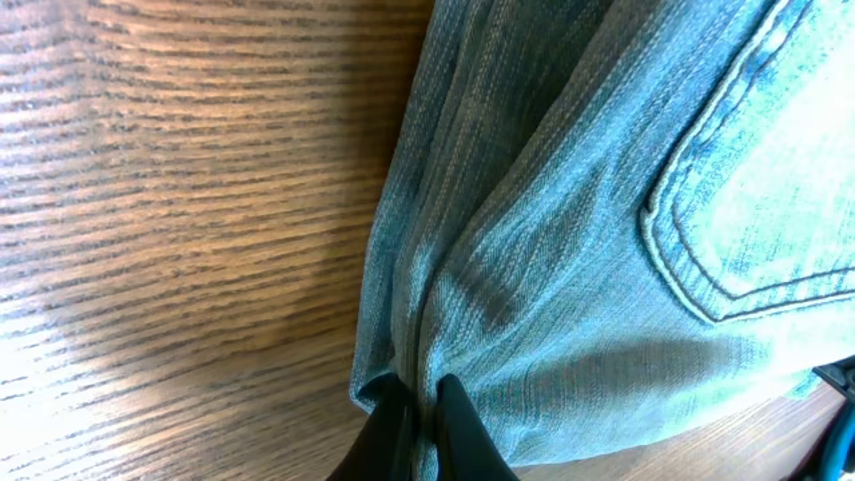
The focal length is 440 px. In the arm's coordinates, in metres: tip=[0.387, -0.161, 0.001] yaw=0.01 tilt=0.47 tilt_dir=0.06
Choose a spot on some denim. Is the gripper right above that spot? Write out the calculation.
Denim: pixel (609, 259)
Where the gripper would land: (398, 357)
Offset right in the image: about 0.055 m
Offset up in the image: about 0.020 m
Image right, in the arm's axes = (cos(yaw), sin(yaw)) = (cos(0.01), sin(0.01)) = (1.000, 0.010)
Image up, in the arm's axes = (-sin(yaw), cos(yaw)) = (-0.010, 1.000)
Move = offset right * image right + offset up * image up = 0.055 * (1.000, 0.010) + 0.020 * (-0.010, 1.000) = (0.055, 0.021) m
Goal = tip + move = (0.387, -0.161) + (0.055, 0.021) = (0.442, -0.140) m
Distance to move = sqrt(0.055^2 + 0.021^2) = 0.059 m
Lined up (within 0.02 m)? 0.059 >= 0.02, so no
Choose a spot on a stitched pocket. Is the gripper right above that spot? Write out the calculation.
Stitched pocket: pixel (750, 213)
Where the gripper would land: (398, 357)
Offset right in the image: about 0.111 m
Offset up in the image: about 0.025 m
Image right, in the arm's axes = (cos(yaw), sin(yaw)) = (cos(0.01), sin(0.01)) = (1.000, 0.010)
Image up, in the arm's axes = (-sin(yaw), cos(yaw)) = (-0.010, 1.000)
Move = offset right * image right + offset up * image up = 0.111 * (1.000, 0.010) + 0.025 * (-0.010, 1.000) = (0.111, 0.026) m
Goal = tip + move = (0.387, -0.161) + (0.111, 0.026) = (0.498, -0.135) m
Distance to move = sqrt(0.111^2 + 0.026^2) = 0.114 m
Lined up (within 0.02 m)? 0.114 >= 0.02, so no
